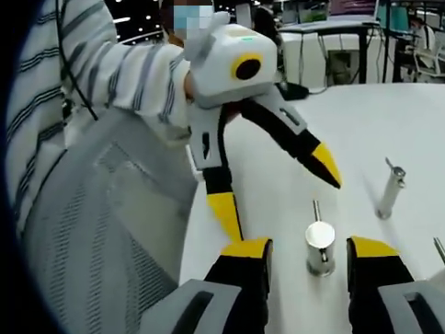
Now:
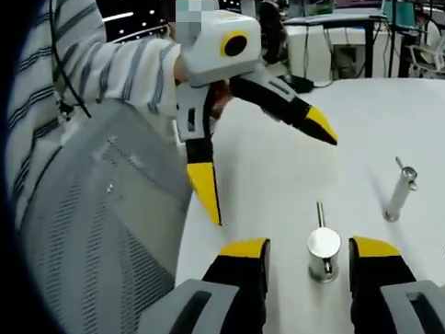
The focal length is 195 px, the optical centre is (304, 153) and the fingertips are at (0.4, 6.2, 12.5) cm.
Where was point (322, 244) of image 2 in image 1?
[319, 236]
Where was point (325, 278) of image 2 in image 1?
[322, 272]
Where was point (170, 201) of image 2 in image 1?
[170, 203]
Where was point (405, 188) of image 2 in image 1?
[395, 186]
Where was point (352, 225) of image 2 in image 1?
[347, 223]
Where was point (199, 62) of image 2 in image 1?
[209, 83]
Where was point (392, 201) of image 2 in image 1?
[383, 199]
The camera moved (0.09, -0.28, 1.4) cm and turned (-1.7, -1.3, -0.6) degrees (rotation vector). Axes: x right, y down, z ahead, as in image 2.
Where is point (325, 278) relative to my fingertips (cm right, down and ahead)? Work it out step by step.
Match in image 1: (322, 272)
Lens distortion: too large to triangulate
Estimated depth ≈ 13.4 cm
Right of the camera ≈ 1.7 cm
Down from the camera ≈ 10.1 cm
Offset = (right, down, depth) - fingertips = (1.7, 10.1, 13.4) - (0.4, 6.2, 12.5) = (1.3, 3.9, 0.9) cm
Between the fingers? no
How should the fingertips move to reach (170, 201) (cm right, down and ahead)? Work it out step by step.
Match in image 1: (170, 203)
Lens distortion: too large to triangulate
Estimated depth ≈ 19.4 cm
Right of the camera ≈ -16.5 cm
Down from the camera ≈ 6.0 cm
Offset = (right, down, depth) - fingertips = (-16.5, 6.0, 19.4) - (0.4, 6.2, 12.5) = (-16.9, -0.2, 6.9) cm
Between the fingers? no
